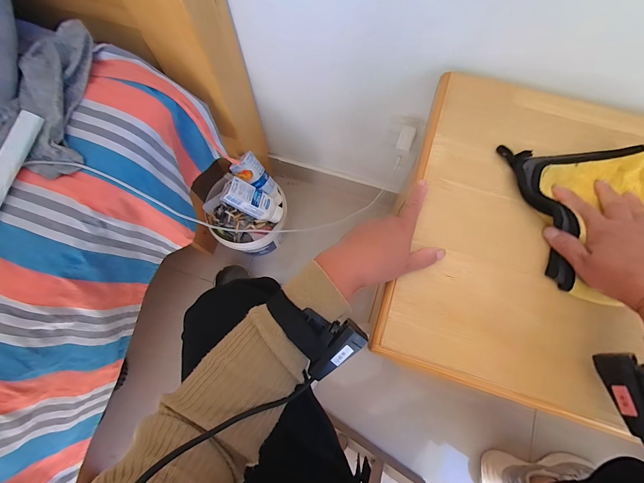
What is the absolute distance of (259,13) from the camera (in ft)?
1.743

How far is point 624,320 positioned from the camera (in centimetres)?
31.6

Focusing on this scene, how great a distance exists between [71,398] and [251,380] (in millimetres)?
373

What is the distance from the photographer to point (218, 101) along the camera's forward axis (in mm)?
546

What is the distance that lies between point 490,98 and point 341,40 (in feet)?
1.043

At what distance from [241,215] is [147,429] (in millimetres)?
496

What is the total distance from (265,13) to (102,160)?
0.366 m

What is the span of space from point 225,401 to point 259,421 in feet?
0.126

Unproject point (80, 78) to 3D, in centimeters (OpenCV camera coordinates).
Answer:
(-34.3, -23.0, 43.1)

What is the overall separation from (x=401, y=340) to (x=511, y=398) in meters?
0.121

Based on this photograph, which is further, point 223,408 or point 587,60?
point 587,60

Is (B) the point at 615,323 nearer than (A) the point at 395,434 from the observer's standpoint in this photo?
Yes

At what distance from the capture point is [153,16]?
16.14 inches

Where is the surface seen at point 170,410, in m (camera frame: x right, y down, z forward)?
(-0.135, 0.151, 0.268)

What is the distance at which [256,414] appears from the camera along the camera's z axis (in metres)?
0.280

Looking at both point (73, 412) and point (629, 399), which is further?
point (73, 412)

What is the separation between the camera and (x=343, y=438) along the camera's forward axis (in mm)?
693

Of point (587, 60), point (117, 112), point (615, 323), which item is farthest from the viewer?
point (587, 60)

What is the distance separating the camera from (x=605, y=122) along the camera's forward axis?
40.5cm

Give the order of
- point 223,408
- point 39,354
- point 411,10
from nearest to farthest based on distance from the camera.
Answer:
point 223,408
point 39,354
point 411,10

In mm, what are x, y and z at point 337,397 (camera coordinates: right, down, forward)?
(42, 424, 829)

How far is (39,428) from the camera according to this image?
41.2cm

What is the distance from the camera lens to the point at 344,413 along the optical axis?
79.9cm
